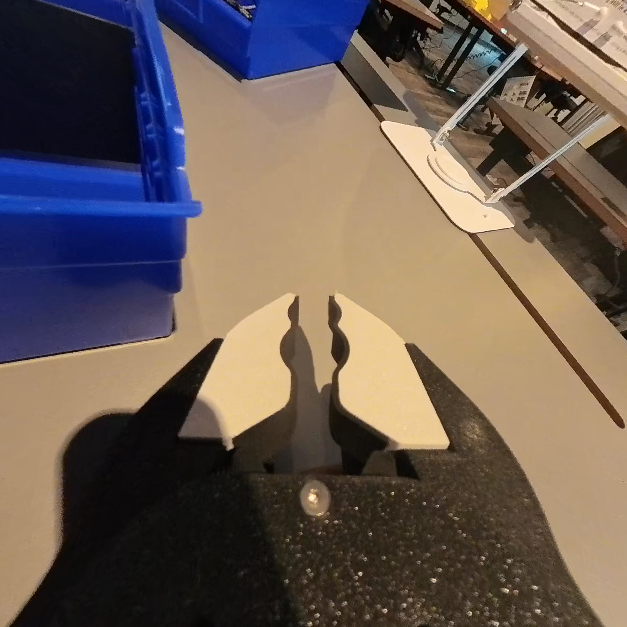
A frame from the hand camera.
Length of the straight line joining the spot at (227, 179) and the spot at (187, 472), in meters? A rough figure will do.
0.23

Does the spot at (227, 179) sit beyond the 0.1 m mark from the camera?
Yep

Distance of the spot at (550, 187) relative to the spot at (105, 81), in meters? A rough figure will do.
2.07

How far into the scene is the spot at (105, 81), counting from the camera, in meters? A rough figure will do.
0.15

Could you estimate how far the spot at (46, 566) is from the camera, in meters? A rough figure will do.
0.10

